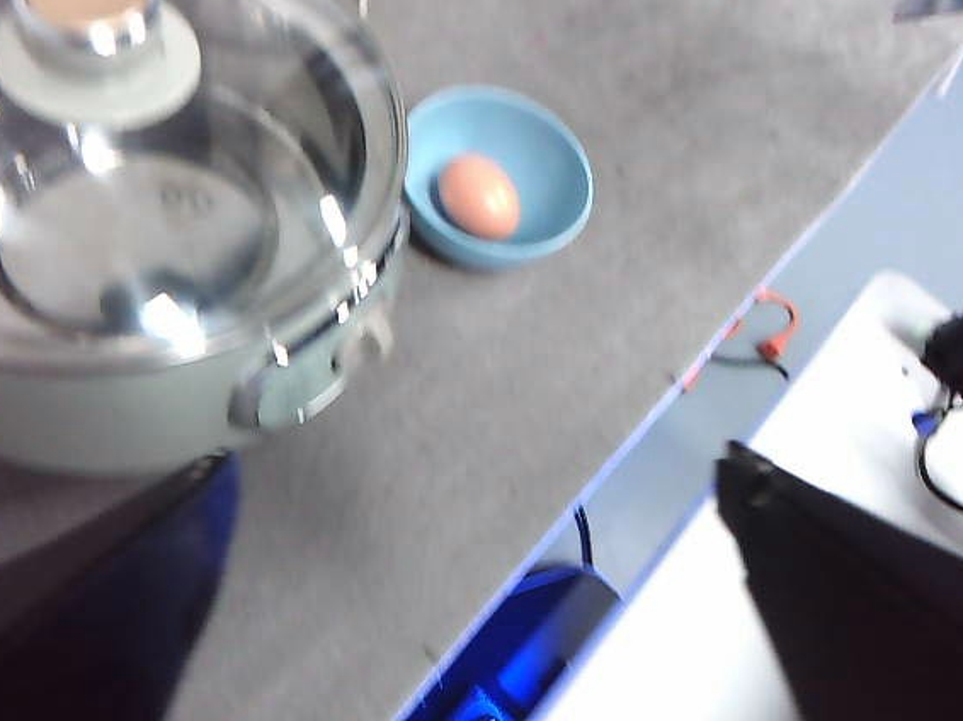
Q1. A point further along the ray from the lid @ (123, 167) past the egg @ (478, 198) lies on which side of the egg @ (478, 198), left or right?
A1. right

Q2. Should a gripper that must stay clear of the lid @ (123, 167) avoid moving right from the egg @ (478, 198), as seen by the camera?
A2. no

